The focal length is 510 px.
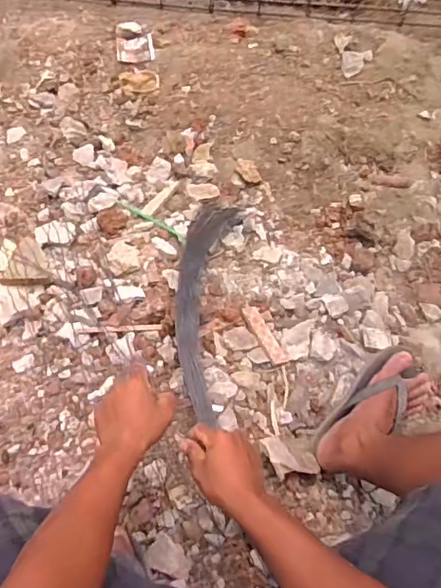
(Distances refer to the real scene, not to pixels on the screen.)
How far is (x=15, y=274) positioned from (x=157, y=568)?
66.3 centimetres

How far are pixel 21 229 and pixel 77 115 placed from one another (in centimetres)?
40.0

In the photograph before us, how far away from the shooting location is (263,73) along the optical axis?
1375 mm

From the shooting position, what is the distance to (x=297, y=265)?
1150mm

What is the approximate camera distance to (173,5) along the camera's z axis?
5.614 ft

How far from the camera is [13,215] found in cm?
122.2

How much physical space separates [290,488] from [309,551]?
33.7 cm

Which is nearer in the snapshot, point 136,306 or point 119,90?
point 136,306

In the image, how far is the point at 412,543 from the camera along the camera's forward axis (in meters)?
0.529

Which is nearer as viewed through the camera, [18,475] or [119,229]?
[18,475]

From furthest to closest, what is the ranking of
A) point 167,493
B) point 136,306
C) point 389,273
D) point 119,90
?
1. point 119,90
2. point 389,273
3. point 136,306
4. point 167,493

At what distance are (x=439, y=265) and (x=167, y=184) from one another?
66.3 centimetres

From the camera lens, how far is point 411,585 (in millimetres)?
514

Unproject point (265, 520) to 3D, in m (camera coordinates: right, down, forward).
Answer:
(0.049, 0.245, 0.559)

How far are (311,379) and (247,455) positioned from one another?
40.1cm

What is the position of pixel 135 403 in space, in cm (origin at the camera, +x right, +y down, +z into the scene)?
(-11.0, 14.1, 66.2)

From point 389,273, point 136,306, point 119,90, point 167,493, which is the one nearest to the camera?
point 167,493

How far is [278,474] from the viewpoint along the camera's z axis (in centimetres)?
83.0

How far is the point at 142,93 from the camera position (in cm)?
138.9

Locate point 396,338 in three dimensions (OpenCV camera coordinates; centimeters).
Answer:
(35.8, 9.2, 105.1)

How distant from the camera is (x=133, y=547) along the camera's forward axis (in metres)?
0.807

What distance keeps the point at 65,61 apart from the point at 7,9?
0.366 metres

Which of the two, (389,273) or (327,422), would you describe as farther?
(389,273)
